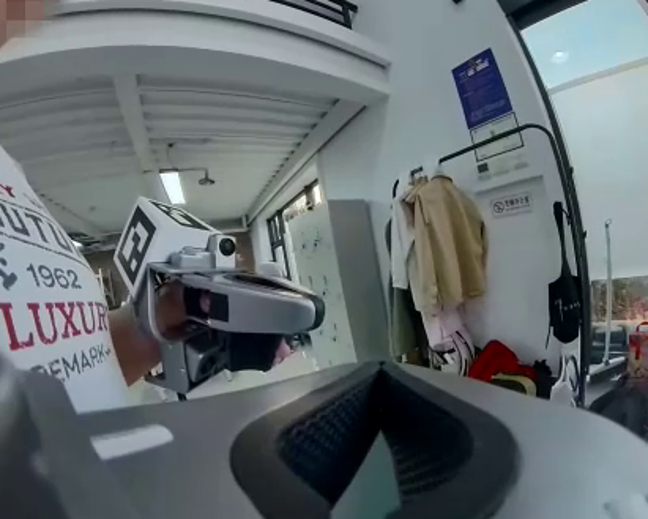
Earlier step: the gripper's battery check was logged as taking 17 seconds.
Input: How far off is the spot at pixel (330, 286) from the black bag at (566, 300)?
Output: Approximately 175.4 centimeters
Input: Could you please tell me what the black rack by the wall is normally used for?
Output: Hanging up clothes.
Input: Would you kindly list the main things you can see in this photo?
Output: A person in a white printed shirt, a handheld device with a black-and-white marker, a rack with clothes and bags, a tall cabinet, wall signs and a ceiling light.
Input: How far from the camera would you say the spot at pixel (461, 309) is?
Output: Approximately 145.2 centimeters
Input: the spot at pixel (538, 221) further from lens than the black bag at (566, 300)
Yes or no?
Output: Yes
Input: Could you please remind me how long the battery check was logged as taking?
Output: 17 seconds.
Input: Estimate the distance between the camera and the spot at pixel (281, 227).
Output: Approximately 530.3 centimeters
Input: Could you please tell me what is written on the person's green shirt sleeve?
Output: The sleeve is white, not green; it includes "1962" and "LUXUR".
